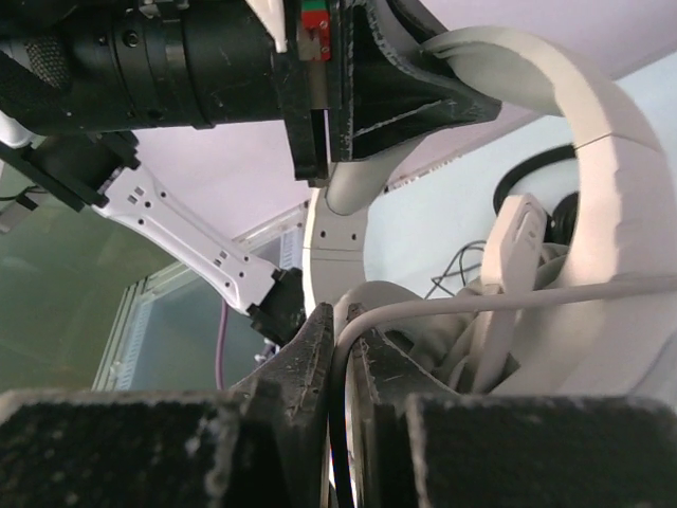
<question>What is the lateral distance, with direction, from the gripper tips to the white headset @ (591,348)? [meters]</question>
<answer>I'd say 0.066 meters right.</answer>
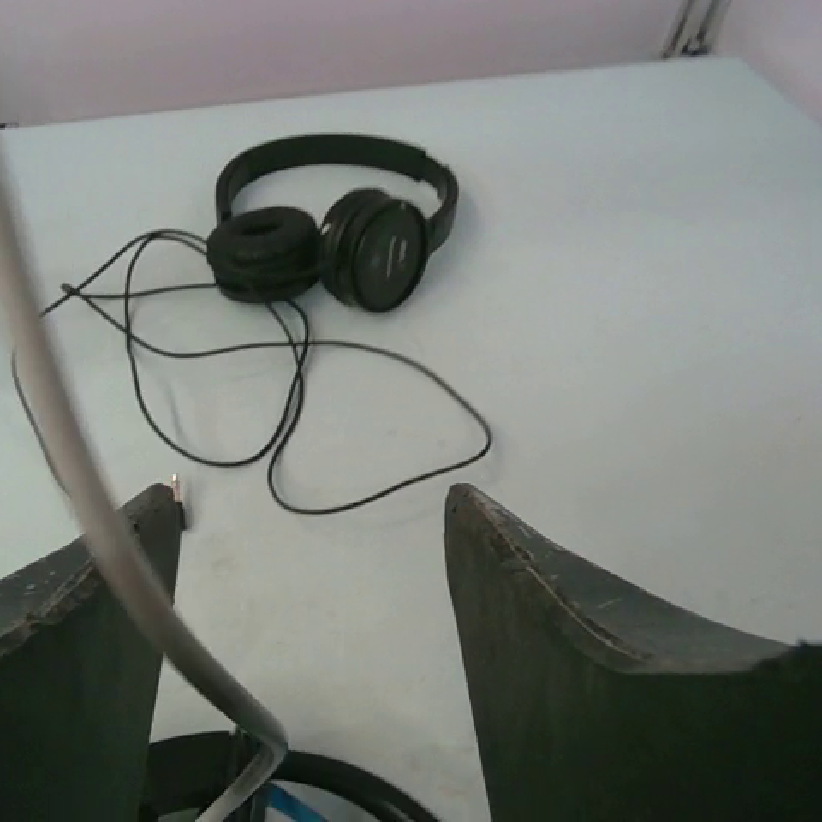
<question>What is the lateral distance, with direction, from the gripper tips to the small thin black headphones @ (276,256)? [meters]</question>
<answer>I'd say 0.018 meters left.</answer>
